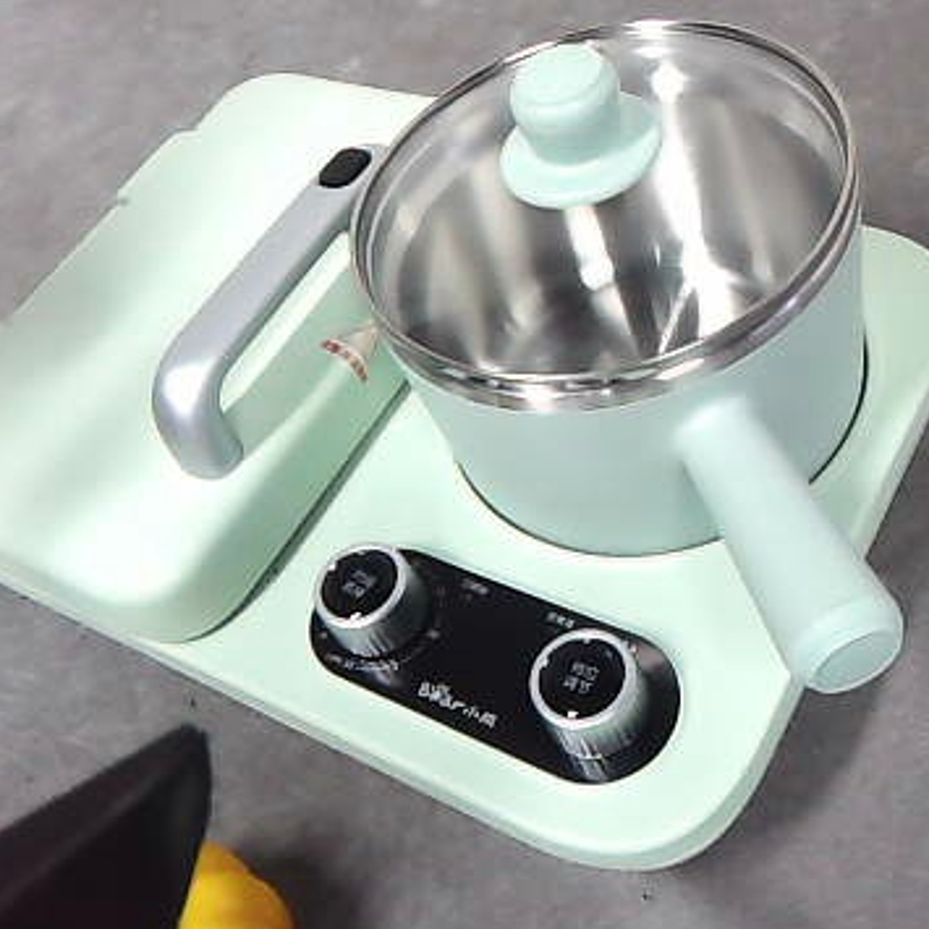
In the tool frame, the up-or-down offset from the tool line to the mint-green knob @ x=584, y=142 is 4 centimetres up.
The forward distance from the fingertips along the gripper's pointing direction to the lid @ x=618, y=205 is 25 centimetres.
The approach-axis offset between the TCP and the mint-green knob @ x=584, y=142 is 24 centimetres.
